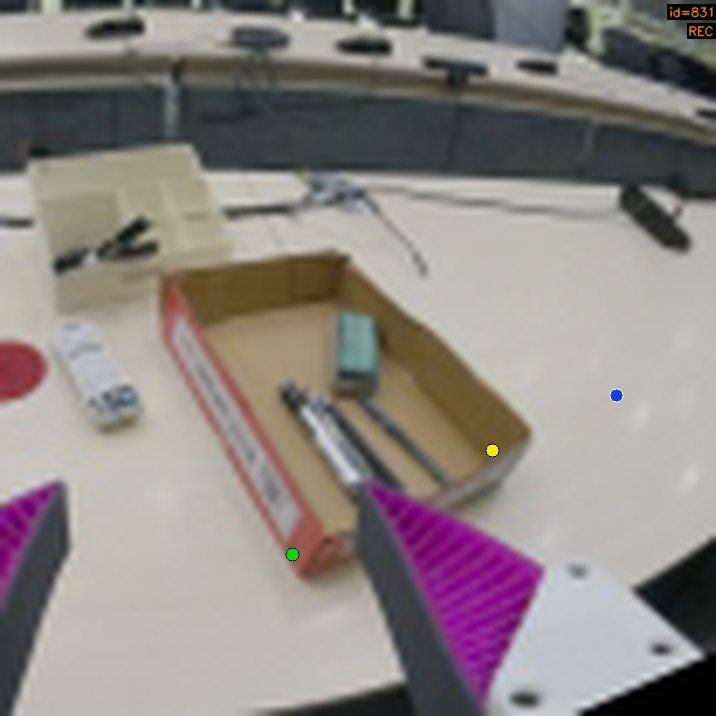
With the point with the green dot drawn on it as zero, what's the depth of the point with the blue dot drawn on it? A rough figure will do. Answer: Depth difference is 26 cm.
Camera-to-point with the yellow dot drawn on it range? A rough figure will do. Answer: 58 cm.
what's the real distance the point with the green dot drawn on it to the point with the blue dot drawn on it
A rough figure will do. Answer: Just about 46 cm.
